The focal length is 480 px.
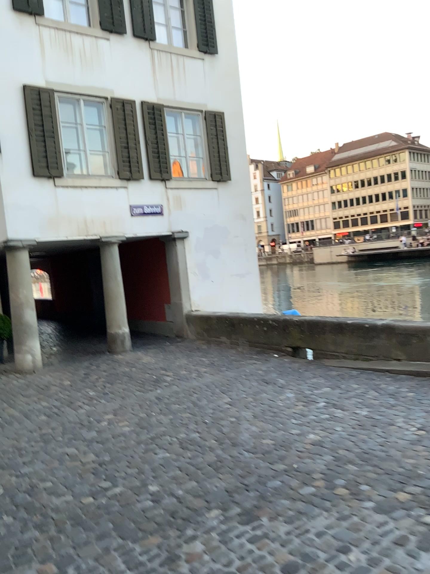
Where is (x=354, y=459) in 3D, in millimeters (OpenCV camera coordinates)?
(1017, 1300, 3461)

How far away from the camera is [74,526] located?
2846 millimetres

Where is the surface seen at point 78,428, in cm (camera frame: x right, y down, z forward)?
(-135, 146, 472)

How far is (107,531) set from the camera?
277 centimetres

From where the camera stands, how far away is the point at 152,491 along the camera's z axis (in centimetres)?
322

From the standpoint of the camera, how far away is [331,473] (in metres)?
3.27

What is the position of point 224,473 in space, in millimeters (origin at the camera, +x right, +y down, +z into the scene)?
(71, 1377, 3410)

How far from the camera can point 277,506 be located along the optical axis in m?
2.88

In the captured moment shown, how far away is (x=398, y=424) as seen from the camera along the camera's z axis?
412 centimetres

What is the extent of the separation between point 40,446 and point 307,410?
2516mm

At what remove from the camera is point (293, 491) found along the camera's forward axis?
3057mm

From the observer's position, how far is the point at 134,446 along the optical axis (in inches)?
161

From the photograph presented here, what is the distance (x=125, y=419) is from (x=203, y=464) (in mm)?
1485

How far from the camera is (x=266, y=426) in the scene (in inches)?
170
